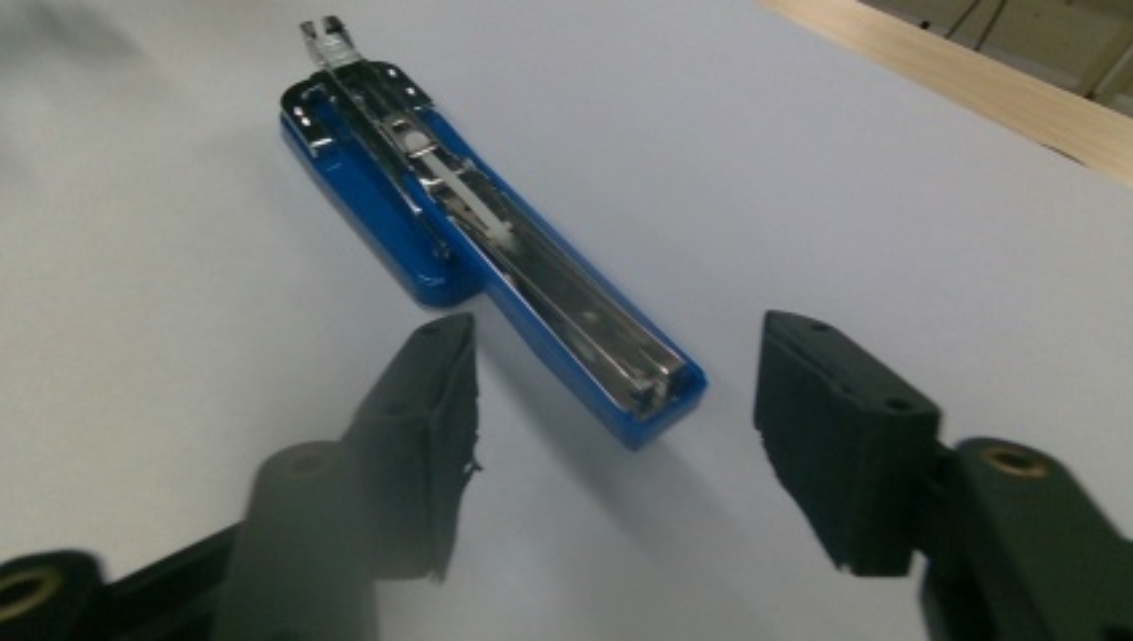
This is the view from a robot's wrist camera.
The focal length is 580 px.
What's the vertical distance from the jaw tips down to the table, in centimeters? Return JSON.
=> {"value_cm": 5.8}
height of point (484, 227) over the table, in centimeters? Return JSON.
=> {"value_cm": 3.2}
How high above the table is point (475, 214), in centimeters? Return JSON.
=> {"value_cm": 3.2}
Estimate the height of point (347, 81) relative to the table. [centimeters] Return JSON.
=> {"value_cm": 2.9}
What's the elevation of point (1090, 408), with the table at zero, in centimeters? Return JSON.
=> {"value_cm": 0.0}
